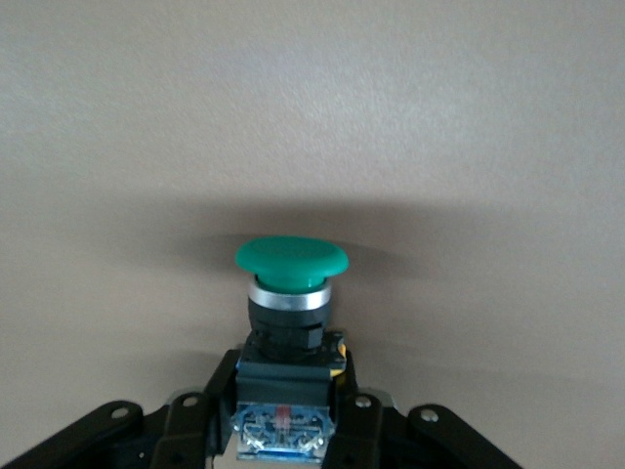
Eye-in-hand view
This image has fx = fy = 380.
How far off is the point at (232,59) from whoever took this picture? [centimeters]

It's 14.3 centimeters away.

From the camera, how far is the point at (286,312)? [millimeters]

Looks like 126 millimeters.

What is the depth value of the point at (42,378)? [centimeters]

The camera is 17.3 centimeters from the point at (42,378).

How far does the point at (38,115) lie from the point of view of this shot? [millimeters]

The camera is 153 millimeters from the point at (38,115).

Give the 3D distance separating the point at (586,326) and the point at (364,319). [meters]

~0.087 meters

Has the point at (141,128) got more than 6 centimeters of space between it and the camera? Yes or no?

Yes

